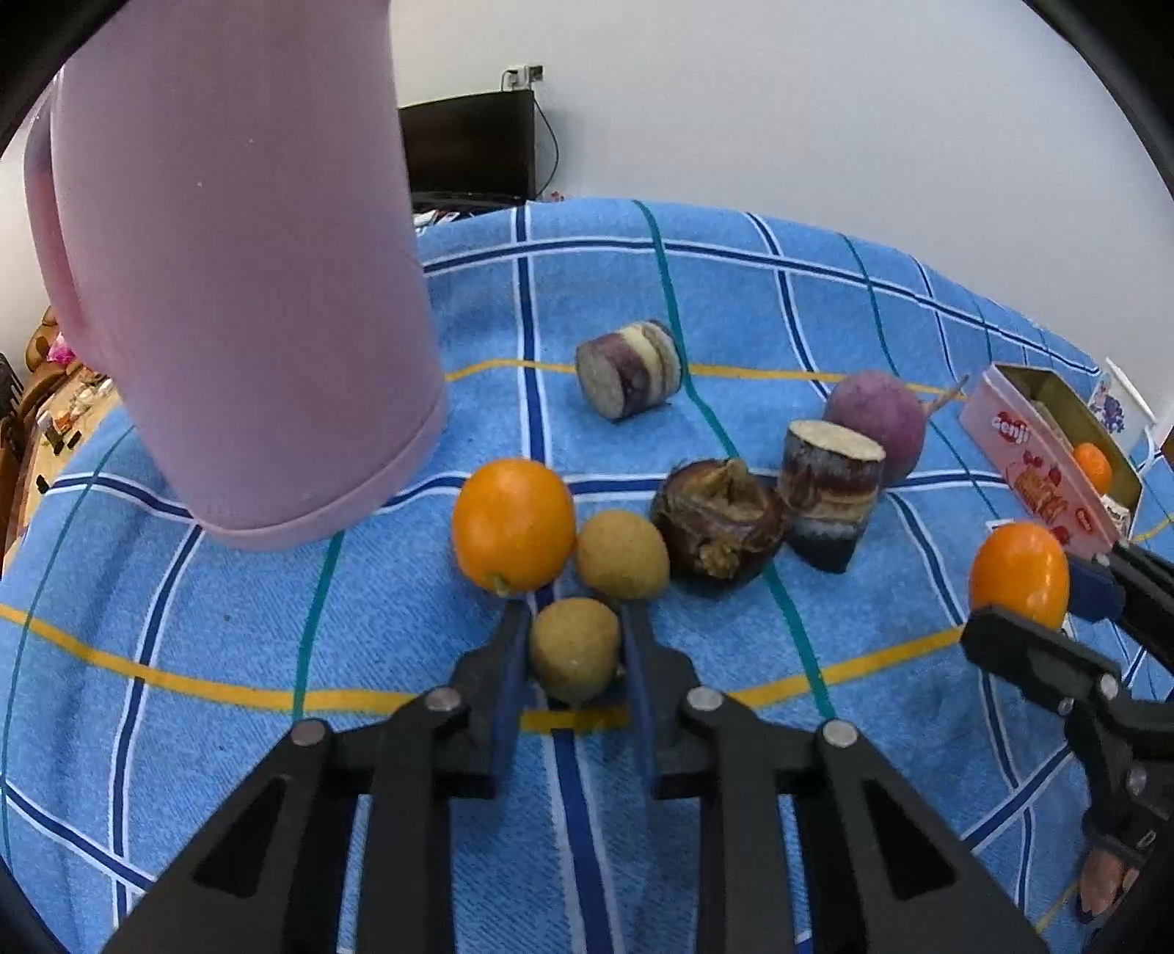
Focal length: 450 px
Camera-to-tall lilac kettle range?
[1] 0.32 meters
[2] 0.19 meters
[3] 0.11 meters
3
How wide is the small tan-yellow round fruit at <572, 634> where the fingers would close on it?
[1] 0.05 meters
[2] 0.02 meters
2
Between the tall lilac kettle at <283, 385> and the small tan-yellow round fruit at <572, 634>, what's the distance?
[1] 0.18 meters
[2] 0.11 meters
2
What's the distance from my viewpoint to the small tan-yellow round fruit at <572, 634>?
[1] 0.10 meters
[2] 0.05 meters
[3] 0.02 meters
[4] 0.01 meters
1
